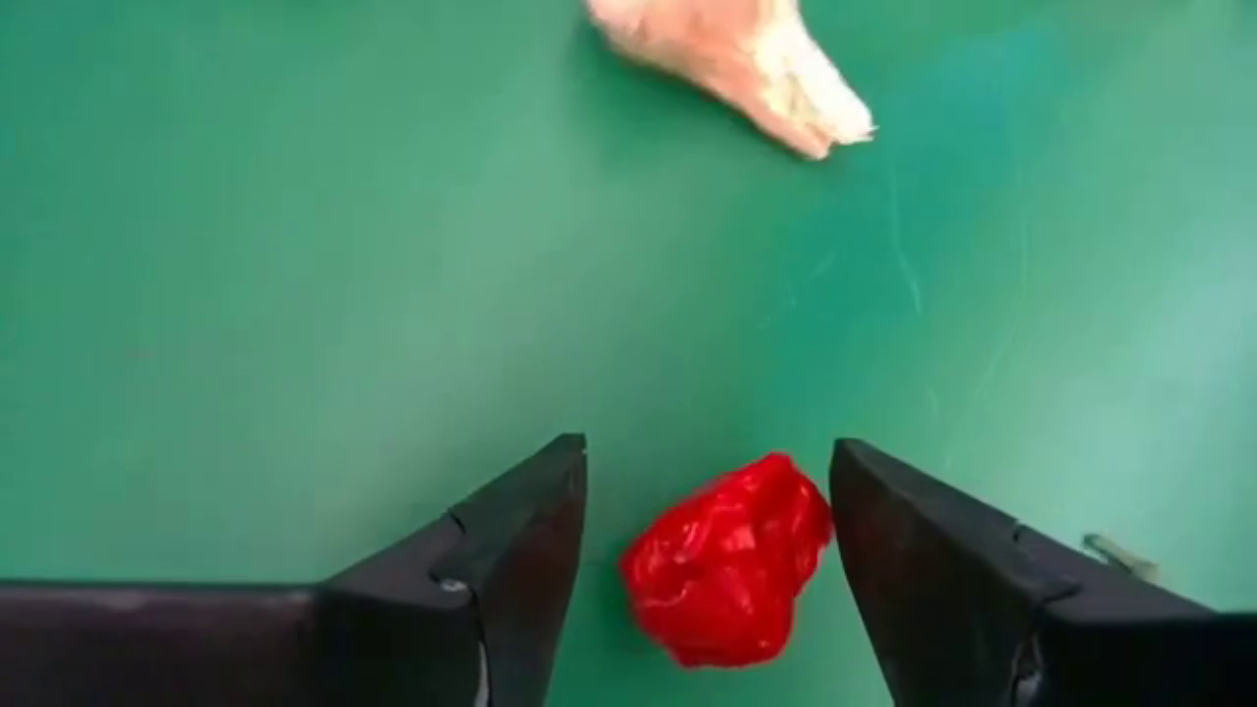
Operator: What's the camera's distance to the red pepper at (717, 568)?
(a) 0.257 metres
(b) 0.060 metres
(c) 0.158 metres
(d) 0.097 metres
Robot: (d) 0.097 metres
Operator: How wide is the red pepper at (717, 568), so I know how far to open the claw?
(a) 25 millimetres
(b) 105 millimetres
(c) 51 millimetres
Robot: (a) 25 millimetres
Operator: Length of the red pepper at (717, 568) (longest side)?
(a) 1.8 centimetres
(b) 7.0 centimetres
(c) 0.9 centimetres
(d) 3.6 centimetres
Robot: (d) 3.6 centimetres
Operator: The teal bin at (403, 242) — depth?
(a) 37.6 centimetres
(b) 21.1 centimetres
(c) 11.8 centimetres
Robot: (c) 11.8 centimetres
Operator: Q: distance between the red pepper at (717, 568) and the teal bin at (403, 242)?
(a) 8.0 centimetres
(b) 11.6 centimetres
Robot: (a) 8.0 centimetres
